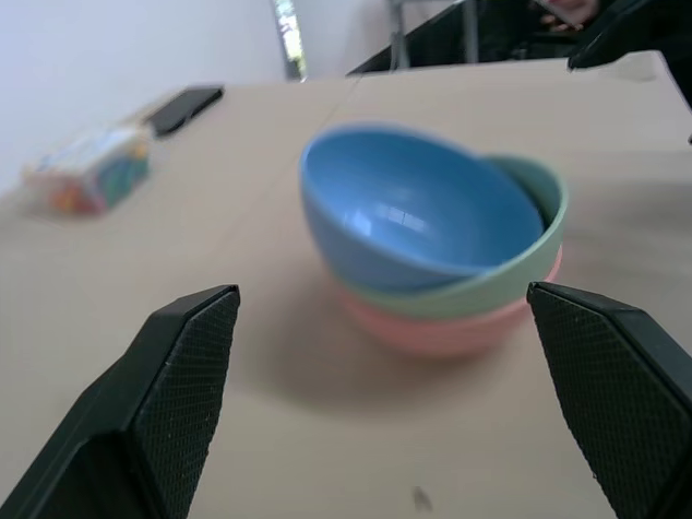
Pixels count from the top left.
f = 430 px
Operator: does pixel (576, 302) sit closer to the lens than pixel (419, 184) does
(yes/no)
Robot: Yes
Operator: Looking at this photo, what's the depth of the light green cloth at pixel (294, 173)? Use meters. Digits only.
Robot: Not in the image
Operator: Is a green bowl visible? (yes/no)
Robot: Yes
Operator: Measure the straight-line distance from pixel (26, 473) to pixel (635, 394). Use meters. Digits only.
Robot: 0.086
